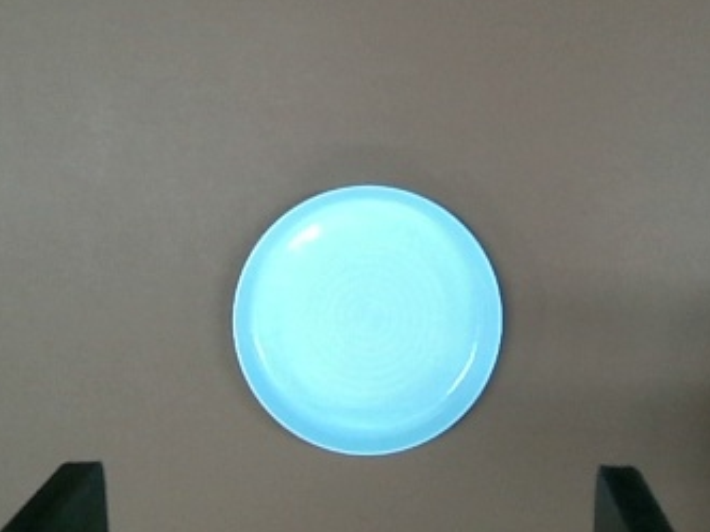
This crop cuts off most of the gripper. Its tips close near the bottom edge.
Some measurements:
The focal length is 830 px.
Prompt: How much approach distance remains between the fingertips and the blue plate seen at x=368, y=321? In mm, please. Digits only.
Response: 417

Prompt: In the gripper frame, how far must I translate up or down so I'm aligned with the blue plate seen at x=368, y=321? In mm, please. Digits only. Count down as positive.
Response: 61

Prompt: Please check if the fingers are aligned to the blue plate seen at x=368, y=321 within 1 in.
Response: No

